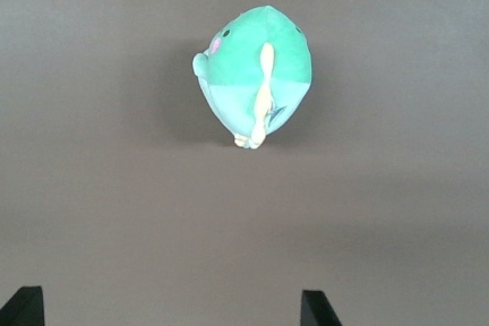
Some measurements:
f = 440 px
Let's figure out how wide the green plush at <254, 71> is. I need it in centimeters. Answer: 11.5
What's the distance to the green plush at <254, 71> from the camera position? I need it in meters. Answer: 0.398
